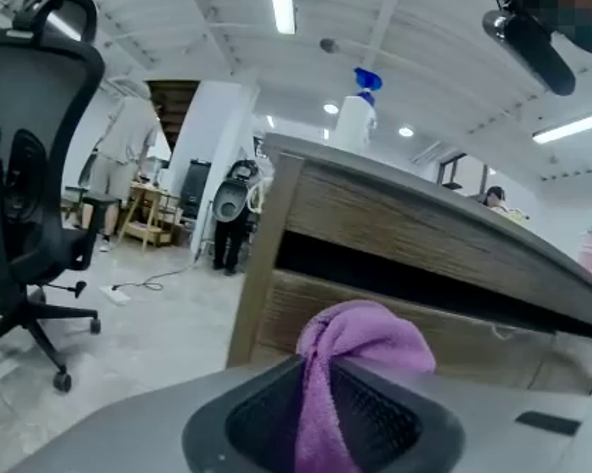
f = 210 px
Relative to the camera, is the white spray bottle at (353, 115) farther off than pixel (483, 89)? no
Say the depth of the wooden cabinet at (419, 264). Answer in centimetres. 15.1cm
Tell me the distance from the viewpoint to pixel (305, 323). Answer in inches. 6.1in
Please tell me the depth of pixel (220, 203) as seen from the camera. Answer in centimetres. 230.2cm
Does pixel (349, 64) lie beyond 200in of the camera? no
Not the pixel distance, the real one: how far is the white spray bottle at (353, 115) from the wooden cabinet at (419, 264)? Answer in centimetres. 19.1cm
